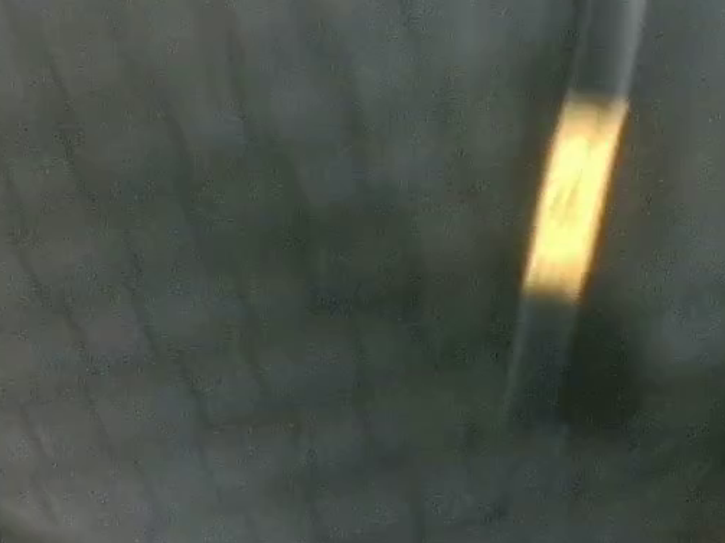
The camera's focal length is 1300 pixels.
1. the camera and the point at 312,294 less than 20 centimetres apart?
Yes.
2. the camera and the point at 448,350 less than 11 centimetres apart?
No.
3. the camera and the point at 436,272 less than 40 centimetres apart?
Yes.
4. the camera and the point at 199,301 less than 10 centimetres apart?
No.
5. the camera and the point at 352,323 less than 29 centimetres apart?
Yes.
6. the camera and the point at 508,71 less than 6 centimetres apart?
No.
